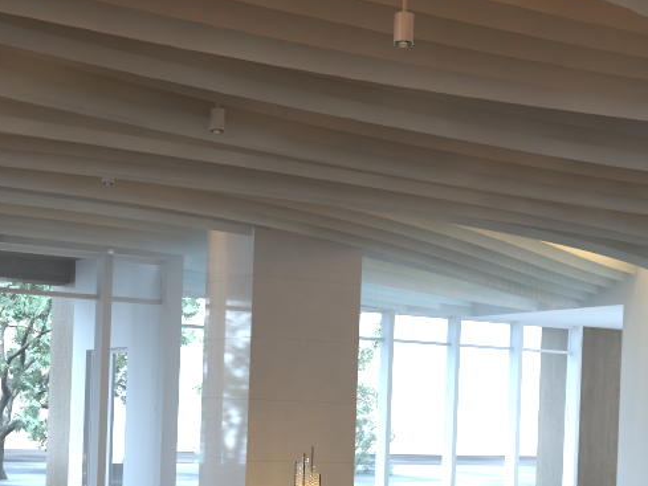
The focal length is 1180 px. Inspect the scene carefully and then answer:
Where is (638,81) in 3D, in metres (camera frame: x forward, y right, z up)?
(6.57, 1.72, 0.88)

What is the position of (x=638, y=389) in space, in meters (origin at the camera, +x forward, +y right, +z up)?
(16.84, 4.57, -2.12)

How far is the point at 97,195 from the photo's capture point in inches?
395

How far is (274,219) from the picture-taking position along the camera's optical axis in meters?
11.3

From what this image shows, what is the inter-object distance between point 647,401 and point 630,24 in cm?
1137

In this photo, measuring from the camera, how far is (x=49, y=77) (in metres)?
6.75

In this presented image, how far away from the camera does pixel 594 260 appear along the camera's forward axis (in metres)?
15.9

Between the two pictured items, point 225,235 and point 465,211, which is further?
point 225,235

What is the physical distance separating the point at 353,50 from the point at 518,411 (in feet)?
52.1

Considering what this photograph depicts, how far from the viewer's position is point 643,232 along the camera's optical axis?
10.8 m

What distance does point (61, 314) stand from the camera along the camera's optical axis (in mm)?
13632

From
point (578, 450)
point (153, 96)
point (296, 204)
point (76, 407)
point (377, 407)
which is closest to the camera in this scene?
point (153, 96)

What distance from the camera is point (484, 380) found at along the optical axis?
68.9ft

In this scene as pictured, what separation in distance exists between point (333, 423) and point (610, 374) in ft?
37.1

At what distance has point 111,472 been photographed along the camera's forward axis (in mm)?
13689

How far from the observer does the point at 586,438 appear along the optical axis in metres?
21.7

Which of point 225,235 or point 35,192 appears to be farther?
point 225,235

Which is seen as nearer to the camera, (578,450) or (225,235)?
(225,235)

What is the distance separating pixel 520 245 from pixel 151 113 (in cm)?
774

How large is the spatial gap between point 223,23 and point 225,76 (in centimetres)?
86

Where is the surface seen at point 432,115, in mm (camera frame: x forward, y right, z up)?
(7159, 650, 746)

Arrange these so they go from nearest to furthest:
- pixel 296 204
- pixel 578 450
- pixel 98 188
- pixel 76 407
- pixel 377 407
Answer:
pixel 98 188 < pixel 296 204 < pixel 76 407 < pixel 377 407 < pixel 578 450

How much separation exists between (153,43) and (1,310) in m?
7.79
